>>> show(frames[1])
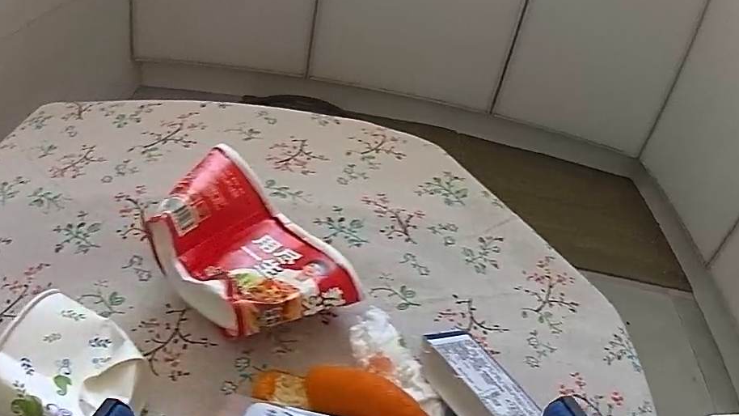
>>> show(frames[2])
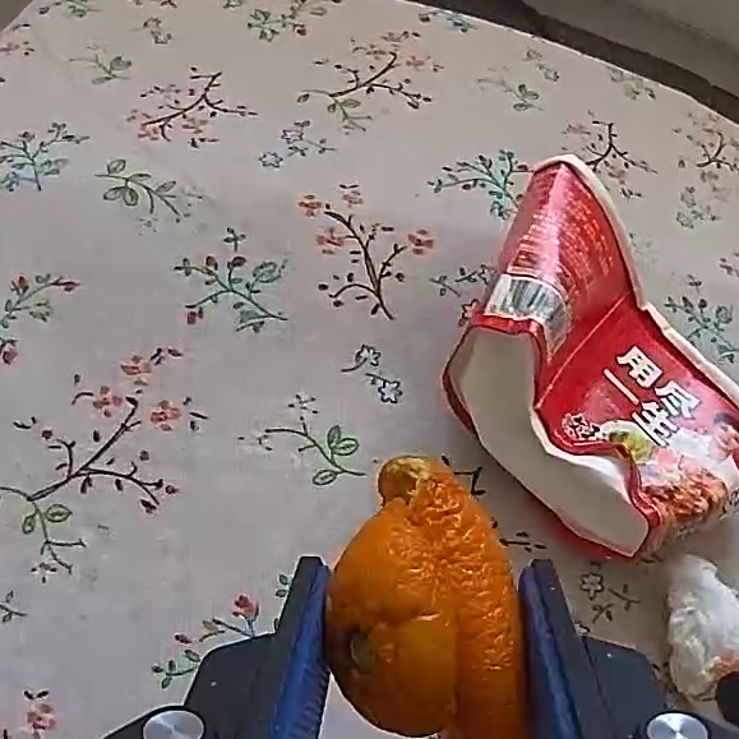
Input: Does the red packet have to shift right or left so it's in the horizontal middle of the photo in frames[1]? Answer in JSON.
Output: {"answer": "right"}
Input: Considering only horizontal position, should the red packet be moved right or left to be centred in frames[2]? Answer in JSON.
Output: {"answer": "left"}
